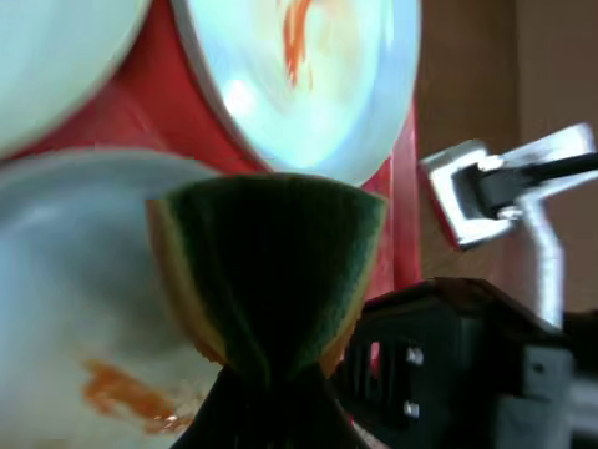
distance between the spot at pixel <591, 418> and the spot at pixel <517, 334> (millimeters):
47
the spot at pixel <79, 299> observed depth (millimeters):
121
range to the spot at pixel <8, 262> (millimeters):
105
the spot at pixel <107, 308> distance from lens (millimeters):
128
